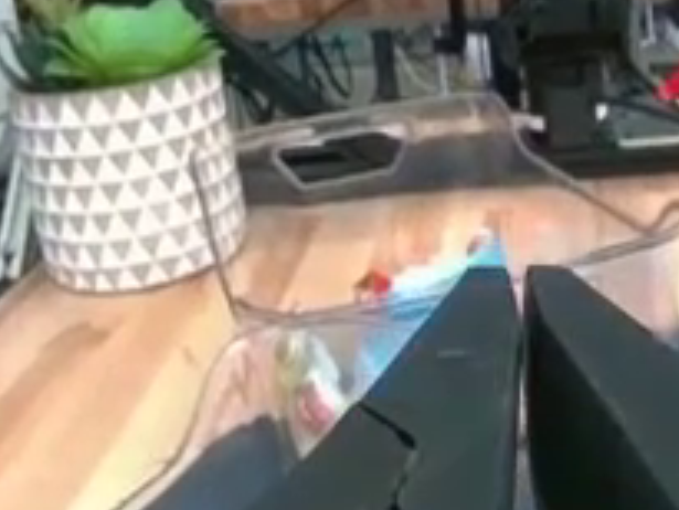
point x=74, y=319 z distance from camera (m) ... 0.646
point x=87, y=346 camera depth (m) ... 0.609
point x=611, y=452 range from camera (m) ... 0.075
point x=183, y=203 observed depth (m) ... 0.661
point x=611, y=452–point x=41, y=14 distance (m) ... 0.634
